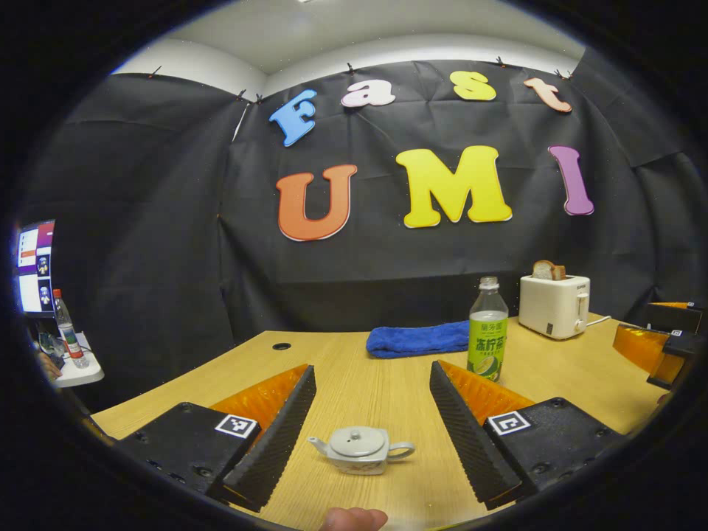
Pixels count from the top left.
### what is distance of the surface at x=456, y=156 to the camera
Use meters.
0.66

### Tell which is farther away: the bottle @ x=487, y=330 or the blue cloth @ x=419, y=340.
blue cloth

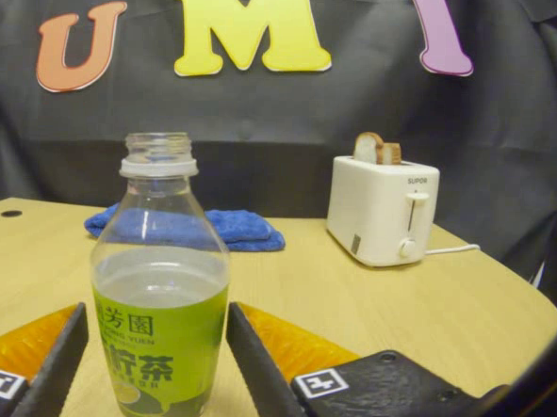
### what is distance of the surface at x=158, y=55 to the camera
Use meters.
0.60

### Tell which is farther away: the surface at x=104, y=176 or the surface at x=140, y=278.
surface at x=104, y=176

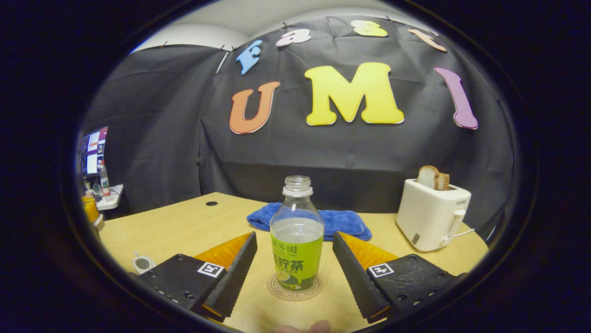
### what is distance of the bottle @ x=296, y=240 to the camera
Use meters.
0.13

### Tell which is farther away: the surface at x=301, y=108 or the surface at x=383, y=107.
surface at x=301, y=108

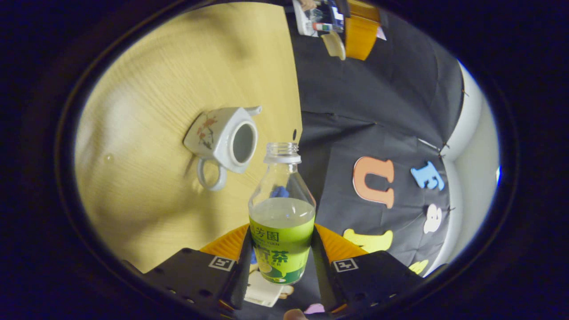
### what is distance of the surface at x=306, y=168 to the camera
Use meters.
0.76

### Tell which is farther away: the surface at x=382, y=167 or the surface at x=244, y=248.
surface at x=382, y=167

